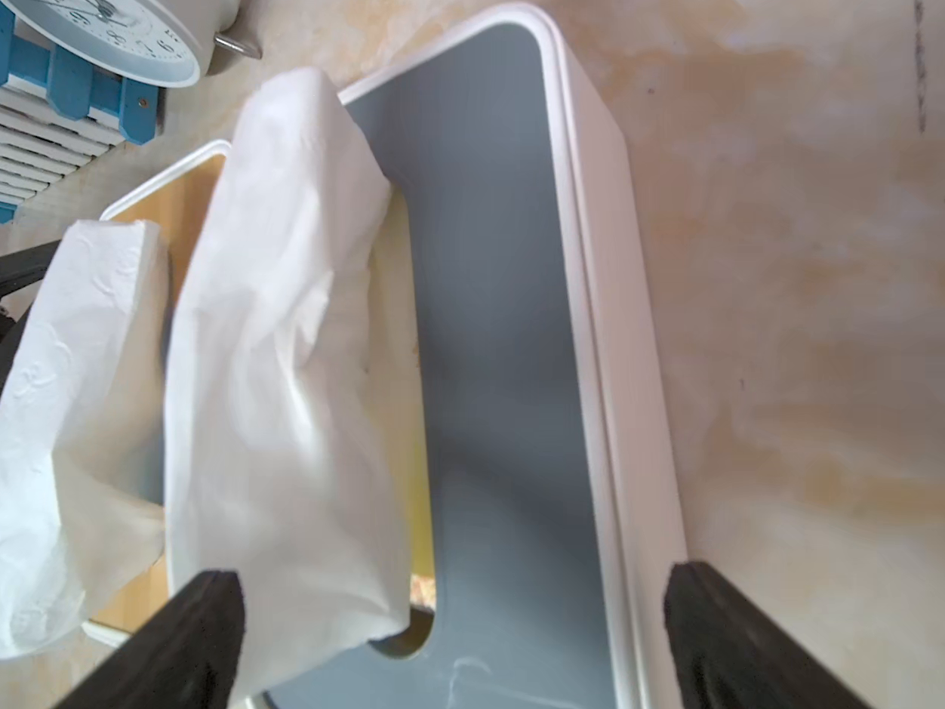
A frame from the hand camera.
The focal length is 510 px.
In this image, the depth of the tissue paper at (278,433) is roughly 10.5 cm.
The TCP must translate sideways to align with the tissue paper at (278,433), by 3.5 cm left.
On the wrist cam picture, the tissue paper at (278,433) is away from where the fingers aim, vertically, by 2.1 cm up.
